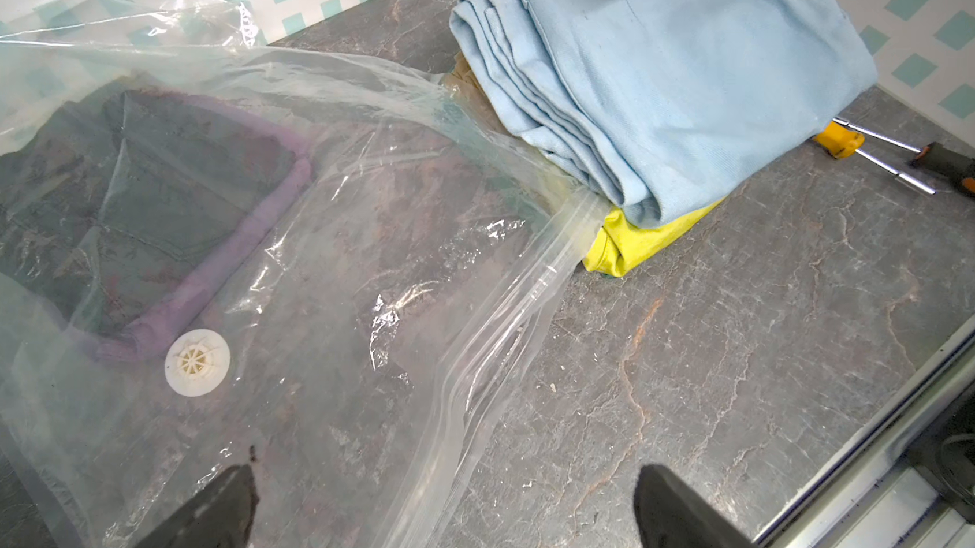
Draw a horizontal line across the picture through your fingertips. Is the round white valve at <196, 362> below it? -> no
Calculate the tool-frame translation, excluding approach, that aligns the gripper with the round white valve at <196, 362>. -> left 21.4 cm / down 13.5 cm
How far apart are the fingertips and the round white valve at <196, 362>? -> 33.2 cm
